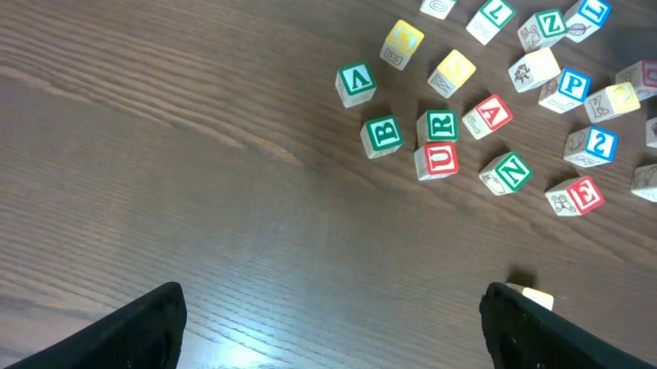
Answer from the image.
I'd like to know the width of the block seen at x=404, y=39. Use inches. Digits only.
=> 1.2
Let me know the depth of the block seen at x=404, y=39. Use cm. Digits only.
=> 32.8
